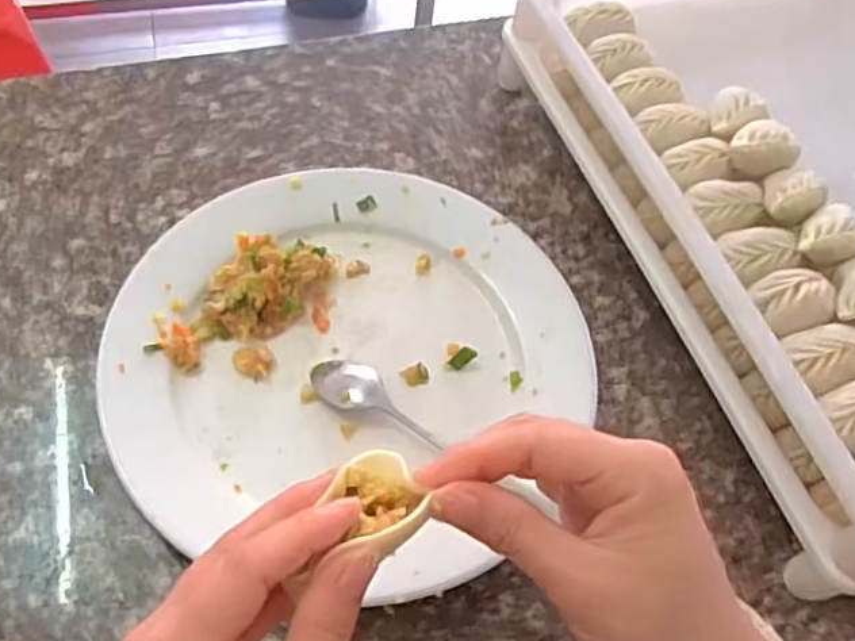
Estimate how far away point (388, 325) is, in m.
0.40
